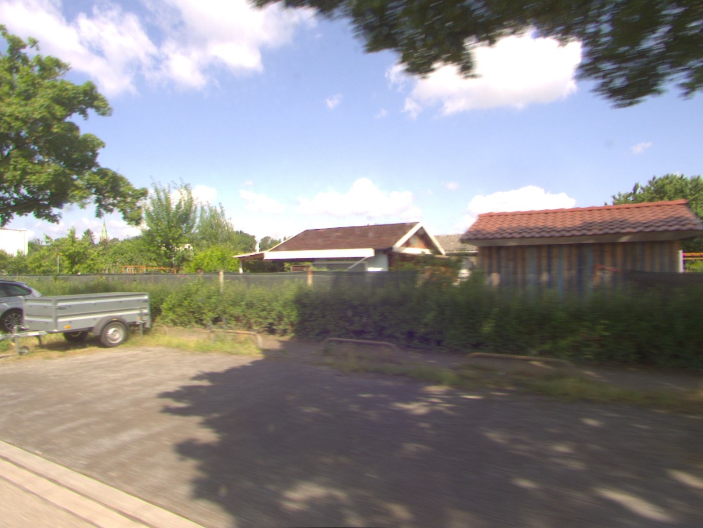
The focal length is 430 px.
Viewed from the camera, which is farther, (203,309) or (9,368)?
(203,309)

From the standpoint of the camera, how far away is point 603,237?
30.9 feet

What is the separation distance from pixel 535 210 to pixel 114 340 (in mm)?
11049

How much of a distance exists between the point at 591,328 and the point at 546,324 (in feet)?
2.25

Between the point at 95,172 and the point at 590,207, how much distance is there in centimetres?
1254

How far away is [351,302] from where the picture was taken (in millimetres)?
9643

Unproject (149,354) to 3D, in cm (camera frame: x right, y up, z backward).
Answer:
(-381, -164, -796)

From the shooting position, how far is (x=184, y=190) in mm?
19430

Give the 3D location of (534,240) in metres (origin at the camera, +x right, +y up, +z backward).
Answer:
(4.19, 0.50, -10.05)

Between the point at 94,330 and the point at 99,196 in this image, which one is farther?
the point at 99,196

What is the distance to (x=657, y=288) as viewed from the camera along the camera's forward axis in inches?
301

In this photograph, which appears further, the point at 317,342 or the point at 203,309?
the point at 203,309

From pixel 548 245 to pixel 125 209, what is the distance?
10.3 m

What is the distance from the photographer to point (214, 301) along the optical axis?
1173 cm

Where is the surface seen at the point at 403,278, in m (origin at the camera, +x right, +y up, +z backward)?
(1.15, -0.33, -9.74)

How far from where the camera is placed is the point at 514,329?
8.03 metres

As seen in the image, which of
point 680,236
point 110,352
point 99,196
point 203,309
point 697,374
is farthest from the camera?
point 203,309

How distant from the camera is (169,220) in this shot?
18.1m

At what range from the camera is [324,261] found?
1341 cm

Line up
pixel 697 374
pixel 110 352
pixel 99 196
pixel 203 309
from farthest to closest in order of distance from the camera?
1. pixel 203 309
2. pixel 99 196
3. pixel 110 352
4. pixel 697 374

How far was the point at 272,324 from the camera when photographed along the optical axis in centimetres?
1095

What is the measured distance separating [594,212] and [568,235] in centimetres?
232

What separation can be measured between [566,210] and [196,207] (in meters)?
14.3
